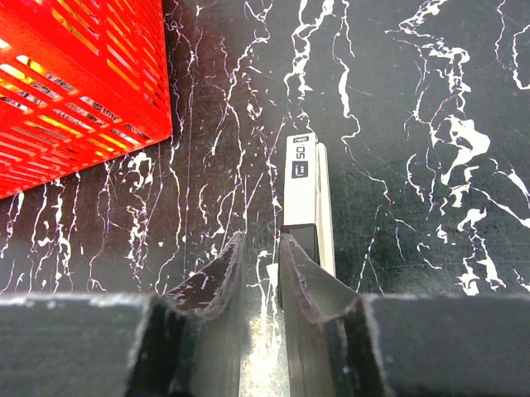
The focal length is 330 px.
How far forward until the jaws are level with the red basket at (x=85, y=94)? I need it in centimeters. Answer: 13.7 cm
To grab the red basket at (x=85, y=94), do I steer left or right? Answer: left
